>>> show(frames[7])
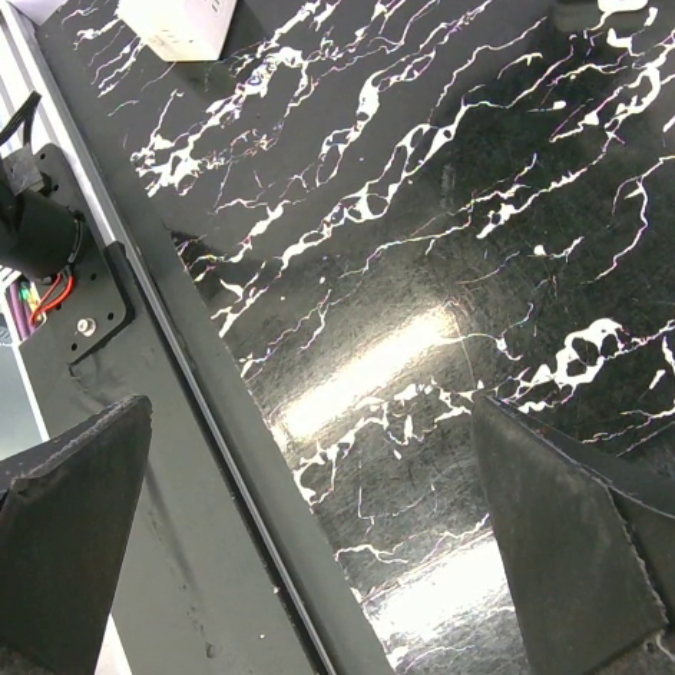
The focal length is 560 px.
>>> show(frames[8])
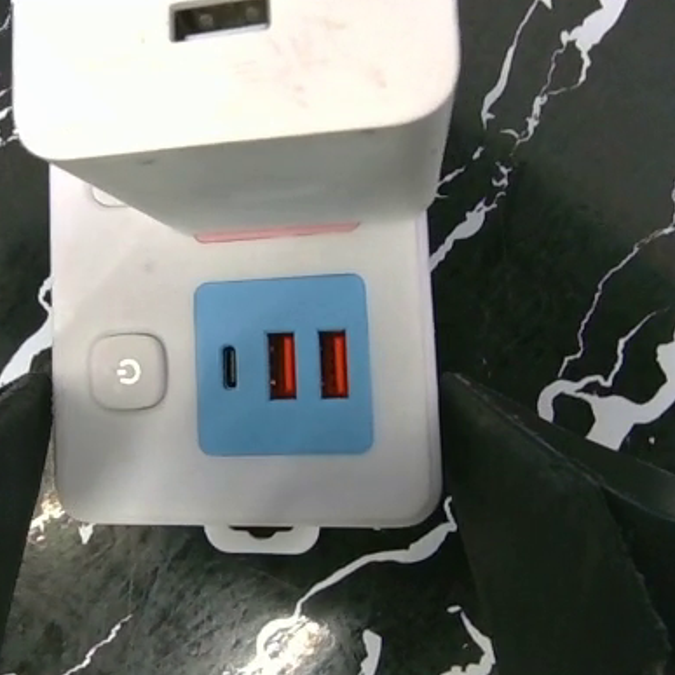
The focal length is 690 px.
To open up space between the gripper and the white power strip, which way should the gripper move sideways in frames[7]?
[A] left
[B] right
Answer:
B
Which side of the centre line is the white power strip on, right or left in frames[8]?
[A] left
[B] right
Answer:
A
